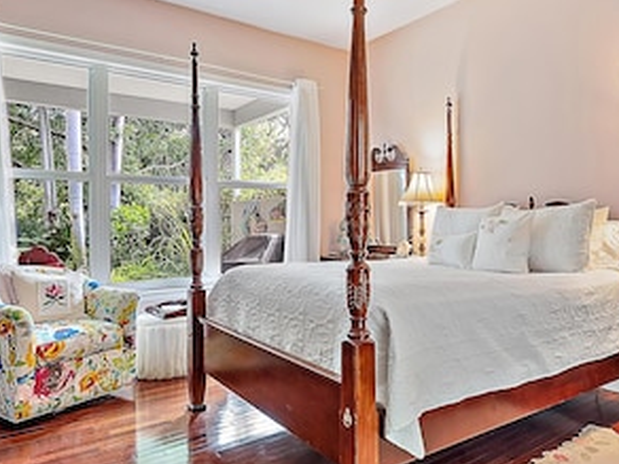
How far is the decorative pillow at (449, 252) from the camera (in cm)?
338.1
